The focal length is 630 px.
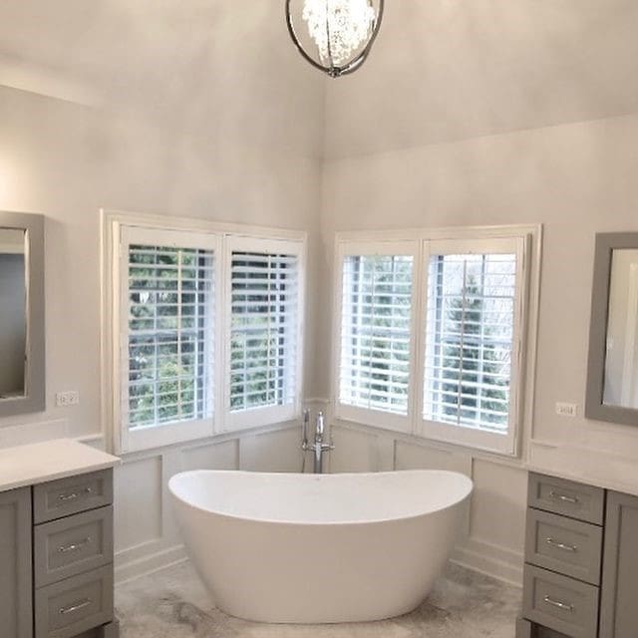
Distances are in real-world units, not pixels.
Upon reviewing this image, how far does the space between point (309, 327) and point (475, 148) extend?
5.52 ft

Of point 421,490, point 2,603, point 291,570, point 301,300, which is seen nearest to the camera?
point 2,603

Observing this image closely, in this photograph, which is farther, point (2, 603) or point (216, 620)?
point (216, 620)

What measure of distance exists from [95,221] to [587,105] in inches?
103

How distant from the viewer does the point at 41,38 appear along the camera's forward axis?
2830 millimetres

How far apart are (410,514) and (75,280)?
2134 millimetres

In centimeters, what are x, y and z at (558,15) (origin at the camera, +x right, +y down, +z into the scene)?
(107, -135, 282)

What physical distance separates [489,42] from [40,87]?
2.19m

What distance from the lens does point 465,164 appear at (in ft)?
12.5

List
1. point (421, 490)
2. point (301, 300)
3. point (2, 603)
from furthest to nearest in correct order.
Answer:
point (301, 300) → point (421, 490) → point (2, 603)

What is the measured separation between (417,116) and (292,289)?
1392 mm

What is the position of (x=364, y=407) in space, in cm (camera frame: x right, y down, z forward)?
(31, 61, 436)

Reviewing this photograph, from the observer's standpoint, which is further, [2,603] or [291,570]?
[291,570]

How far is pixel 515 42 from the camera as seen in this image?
9.99 ft

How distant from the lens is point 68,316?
10.7 feet

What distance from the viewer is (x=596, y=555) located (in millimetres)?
2781

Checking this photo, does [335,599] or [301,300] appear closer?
[335,599]

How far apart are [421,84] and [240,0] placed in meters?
1.08

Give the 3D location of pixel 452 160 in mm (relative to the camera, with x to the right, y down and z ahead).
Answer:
(812, -964, 3867)

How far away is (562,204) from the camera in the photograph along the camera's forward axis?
3.44 metres

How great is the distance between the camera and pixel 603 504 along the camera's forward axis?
2.76m

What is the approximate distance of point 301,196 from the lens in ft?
14.5

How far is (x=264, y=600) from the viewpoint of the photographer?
3082 millimetres
